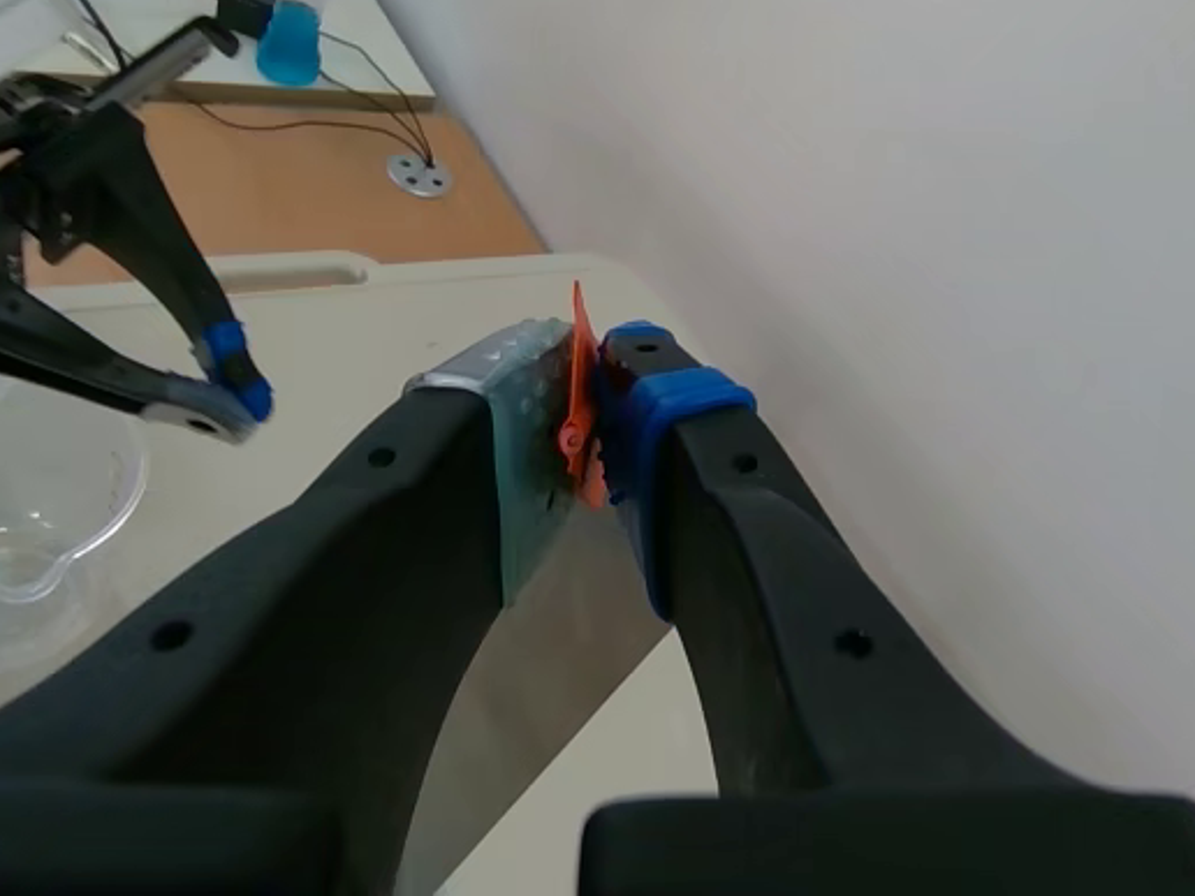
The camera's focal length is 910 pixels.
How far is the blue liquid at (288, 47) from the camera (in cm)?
98.7
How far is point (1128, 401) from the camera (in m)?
0.581
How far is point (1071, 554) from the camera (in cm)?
62.1
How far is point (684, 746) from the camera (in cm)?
44.1
